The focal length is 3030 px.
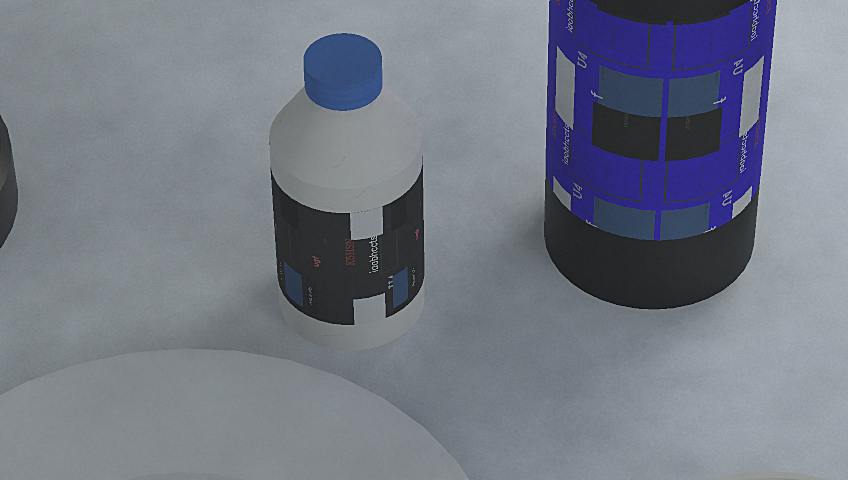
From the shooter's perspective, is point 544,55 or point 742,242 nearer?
point 742,242

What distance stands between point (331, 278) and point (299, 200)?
40mm

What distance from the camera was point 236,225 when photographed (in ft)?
4.181

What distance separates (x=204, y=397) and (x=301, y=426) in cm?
4.1

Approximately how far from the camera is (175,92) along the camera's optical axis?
133.4 centimetres

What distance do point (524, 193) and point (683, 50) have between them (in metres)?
0.166

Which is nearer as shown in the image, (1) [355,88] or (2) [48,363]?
(1) [355,88]

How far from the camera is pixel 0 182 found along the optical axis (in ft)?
4.095

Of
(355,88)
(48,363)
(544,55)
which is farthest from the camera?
(544,55)

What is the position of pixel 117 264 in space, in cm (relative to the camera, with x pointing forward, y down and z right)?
(125.9, 1.0, -12.7)

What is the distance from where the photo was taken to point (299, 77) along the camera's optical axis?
4.397 feet

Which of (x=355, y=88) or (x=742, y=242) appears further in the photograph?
(x=742, y=242)

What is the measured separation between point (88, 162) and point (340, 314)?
0.159m

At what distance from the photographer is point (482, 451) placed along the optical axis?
1184mm

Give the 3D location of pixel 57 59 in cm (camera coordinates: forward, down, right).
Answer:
(135.0, -8.0, -16.3)

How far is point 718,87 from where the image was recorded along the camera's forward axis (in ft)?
3.797

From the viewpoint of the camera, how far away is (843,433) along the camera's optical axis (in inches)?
46.79

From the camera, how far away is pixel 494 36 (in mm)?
1358

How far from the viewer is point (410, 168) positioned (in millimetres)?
1171

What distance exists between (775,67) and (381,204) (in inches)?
9.88

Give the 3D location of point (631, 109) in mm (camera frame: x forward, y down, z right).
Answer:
(1162, -50, 80)

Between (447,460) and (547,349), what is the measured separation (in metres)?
0.087

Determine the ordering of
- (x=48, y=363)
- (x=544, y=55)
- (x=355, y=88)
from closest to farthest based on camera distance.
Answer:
(x=355, y=88) → (x=48, y=363) → (x=544, y=55)
